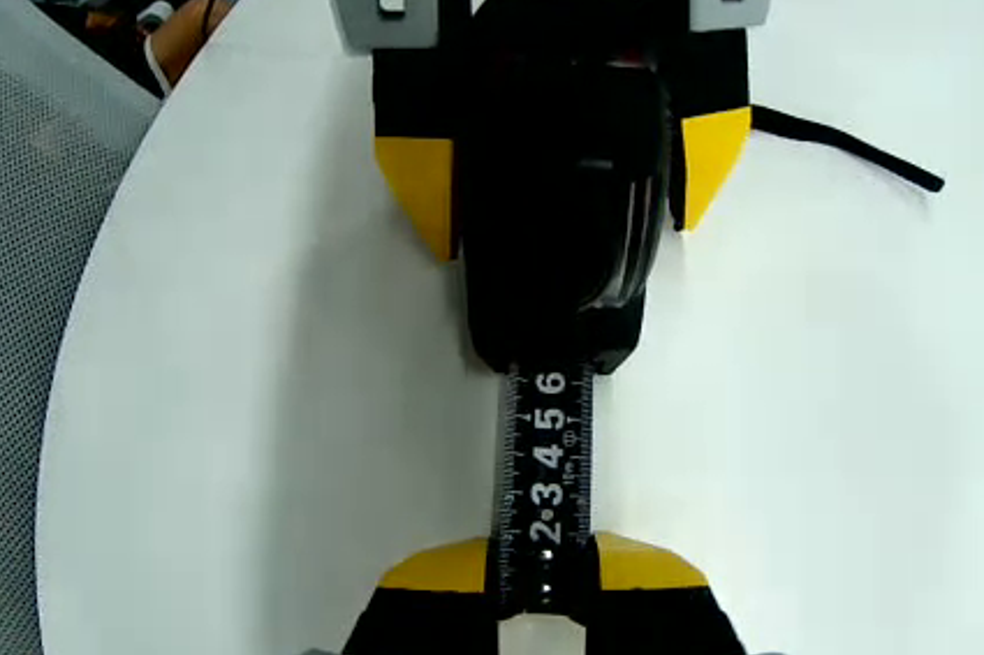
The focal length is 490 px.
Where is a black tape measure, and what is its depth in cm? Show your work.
Location: (545, 501)
Edges: (498, 488), (588, 490)
Size in pixels = √((588 - 498)² + (490 - 488)²) = 90 px
True size ≈ 2.2 cm
Depth = focal length · true size / size in pixels = 490 · 2.2 / 90 = 12.0 cm
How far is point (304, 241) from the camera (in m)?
0.171
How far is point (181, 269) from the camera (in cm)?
17.1
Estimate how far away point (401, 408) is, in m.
0.143
